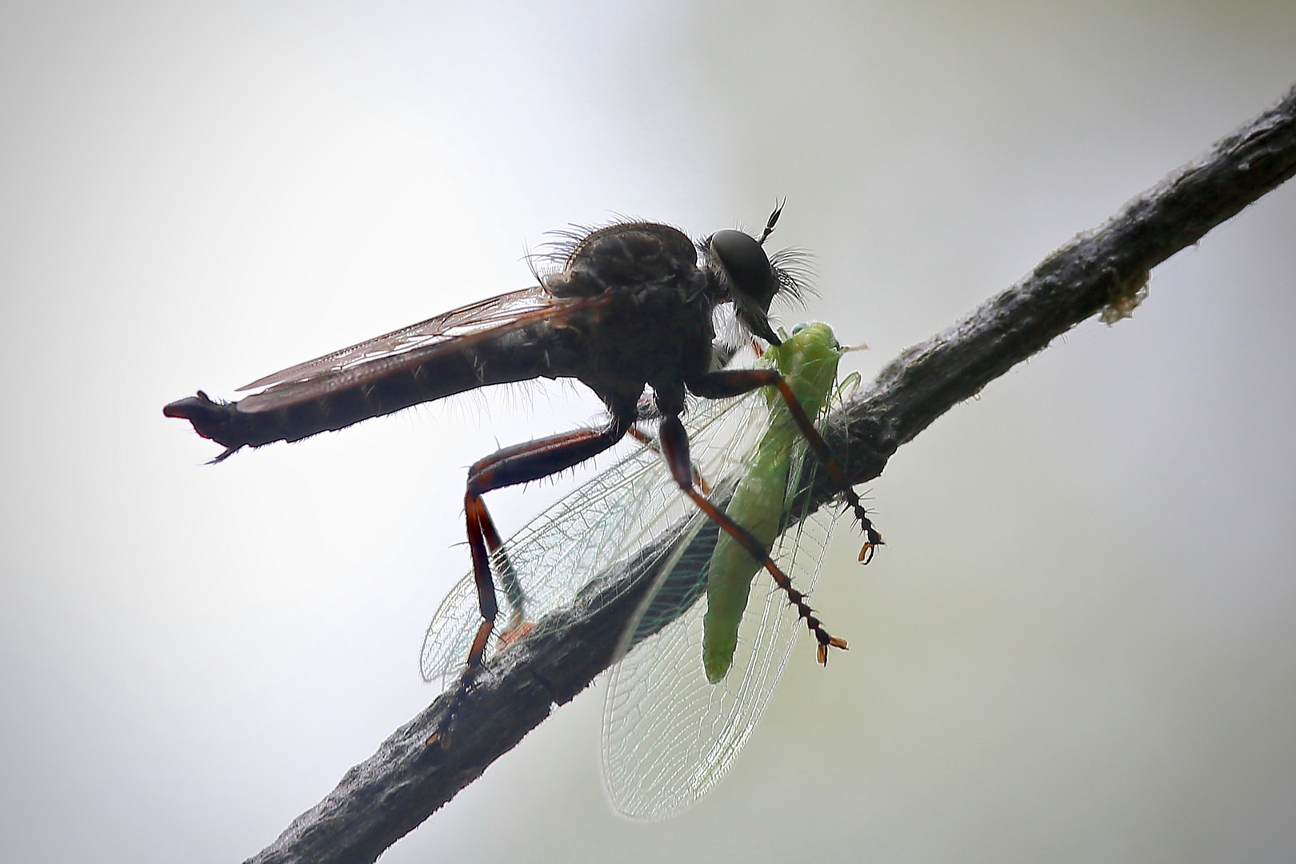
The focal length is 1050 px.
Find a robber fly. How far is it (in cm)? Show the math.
Location: (552, 336)
Endpoints: (169, 414), (775, 336)
Apparent size = √((775 − 169)² + (414 − 336)²) = 611 px
True size ≈ 1.8 cm
Depth = focal length × true size / apparent size = 1050 × 1.8 / 611 = 3.1 cm
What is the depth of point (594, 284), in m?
0.031
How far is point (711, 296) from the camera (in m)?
0.031
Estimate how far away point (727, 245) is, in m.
0.031
